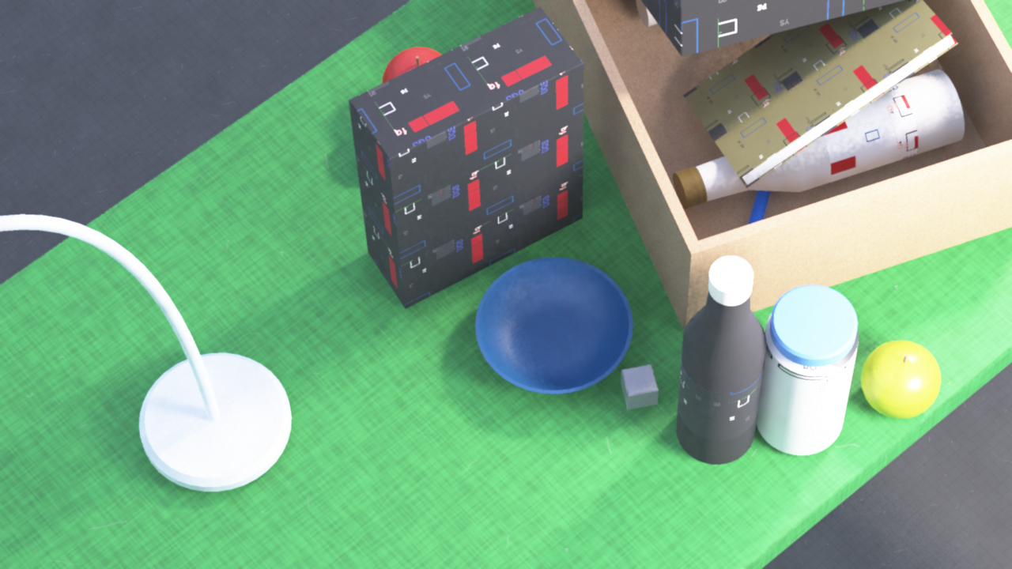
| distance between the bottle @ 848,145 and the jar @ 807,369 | 0.26 m |
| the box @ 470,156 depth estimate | 1.93 m |
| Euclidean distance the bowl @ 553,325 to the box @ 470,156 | 0.18 m |
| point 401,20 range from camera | 2.21 m |
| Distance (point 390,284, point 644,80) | 0.28 m |
